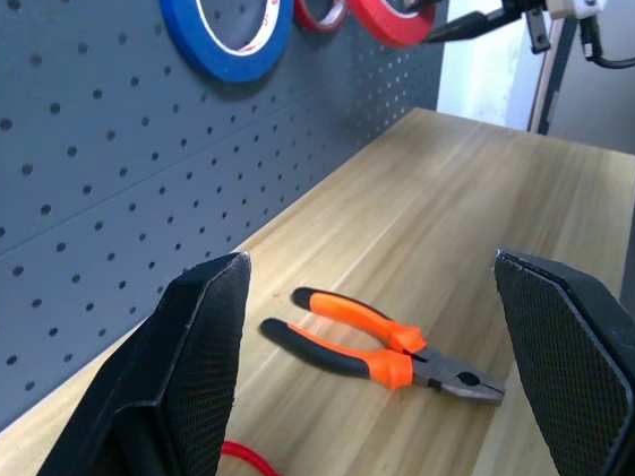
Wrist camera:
**Does the spot at (135,339) sit beyond the 10 cm mark from the camera? Write 1 for yes and 0 for no.**
0

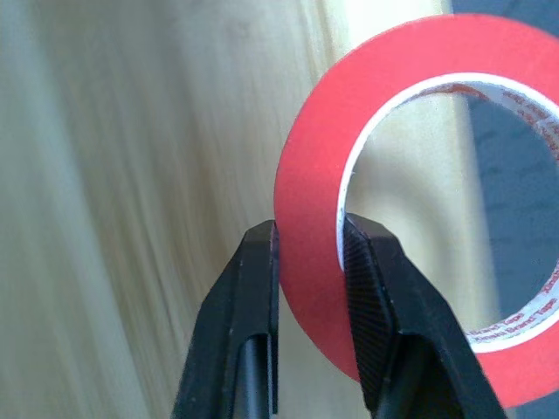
**Does the spot at (322,120) sit beyond the 20 cm mark from the camera? Write 1 for yes and 0 for no.**
0

